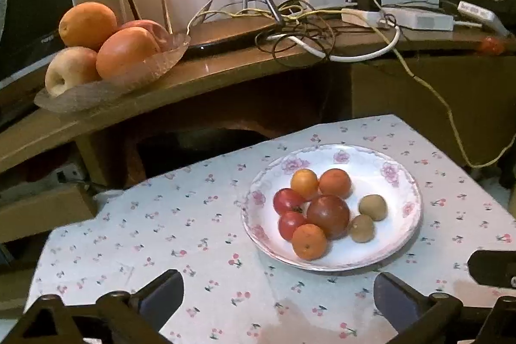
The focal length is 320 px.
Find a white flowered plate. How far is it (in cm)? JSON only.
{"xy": [397, 242], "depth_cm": 25.9}
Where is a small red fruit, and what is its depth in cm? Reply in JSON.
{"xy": [492, 45], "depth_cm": 42.1}
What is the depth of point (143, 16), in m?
0.608
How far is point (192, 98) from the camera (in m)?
0.497
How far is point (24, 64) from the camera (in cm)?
42.5
